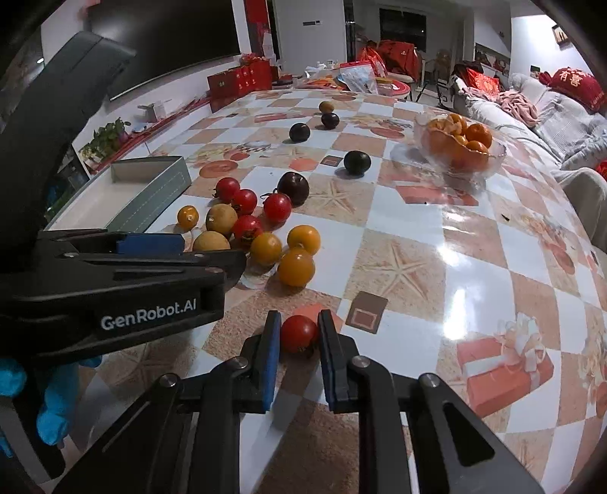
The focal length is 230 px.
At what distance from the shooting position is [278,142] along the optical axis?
11.04 inches

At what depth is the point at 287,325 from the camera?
0.109m

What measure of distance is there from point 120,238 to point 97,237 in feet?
0.063

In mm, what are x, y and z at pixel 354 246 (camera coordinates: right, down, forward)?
(39, -10, 160)

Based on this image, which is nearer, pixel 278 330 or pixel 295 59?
pixel 278 330

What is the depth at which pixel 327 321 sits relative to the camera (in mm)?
103

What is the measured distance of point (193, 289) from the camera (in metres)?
0.072

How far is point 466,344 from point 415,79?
8.715 ft

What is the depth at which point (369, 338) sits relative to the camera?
0.119 m

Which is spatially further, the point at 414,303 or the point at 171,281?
the point at 414,303

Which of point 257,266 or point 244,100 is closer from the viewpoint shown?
point 257,266

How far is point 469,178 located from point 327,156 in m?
0.168

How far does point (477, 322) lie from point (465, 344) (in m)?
0.019

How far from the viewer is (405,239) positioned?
0.160 meters

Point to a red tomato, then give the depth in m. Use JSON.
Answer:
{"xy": [298, 333], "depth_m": 0.106}

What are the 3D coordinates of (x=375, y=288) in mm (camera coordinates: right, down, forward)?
(48, 18, 138)

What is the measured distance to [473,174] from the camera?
0.187 m

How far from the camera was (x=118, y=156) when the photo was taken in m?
1.222
